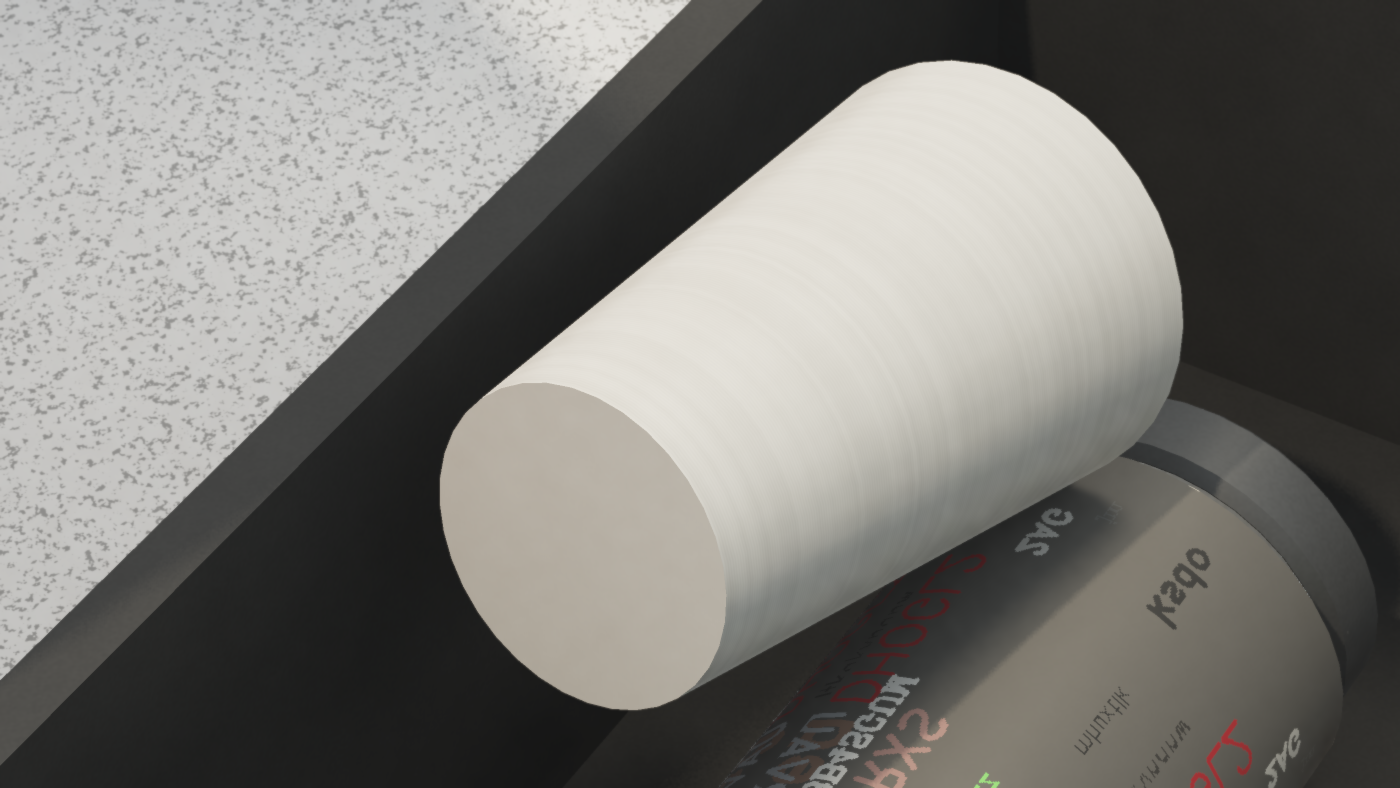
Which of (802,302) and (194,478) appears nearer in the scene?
(802,302)

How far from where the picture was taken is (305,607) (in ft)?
1.861

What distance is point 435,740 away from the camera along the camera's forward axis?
617mm

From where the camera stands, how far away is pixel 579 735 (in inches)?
26.05

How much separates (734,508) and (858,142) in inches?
2.99

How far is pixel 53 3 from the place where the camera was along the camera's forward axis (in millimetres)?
827

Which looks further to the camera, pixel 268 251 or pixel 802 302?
pixel 268 251

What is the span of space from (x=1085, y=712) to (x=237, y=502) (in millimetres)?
126

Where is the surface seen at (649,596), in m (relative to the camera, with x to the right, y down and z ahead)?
(-0.007, 0.026, 0.530)

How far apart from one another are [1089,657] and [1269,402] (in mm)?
149

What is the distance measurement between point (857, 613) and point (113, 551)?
13.1cm

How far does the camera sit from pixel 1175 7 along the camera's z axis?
68.2 cm

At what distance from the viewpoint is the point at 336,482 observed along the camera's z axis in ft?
1.845

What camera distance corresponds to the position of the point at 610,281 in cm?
61.3

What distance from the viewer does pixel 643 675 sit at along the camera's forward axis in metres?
0.537

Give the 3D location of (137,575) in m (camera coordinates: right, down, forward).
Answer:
(-0.074, 0.024, 0.537)

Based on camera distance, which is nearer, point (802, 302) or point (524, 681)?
point (802, 302)

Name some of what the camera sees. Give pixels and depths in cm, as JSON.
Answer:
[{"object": "cup", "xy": [818, 387], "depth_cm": 53.6}]
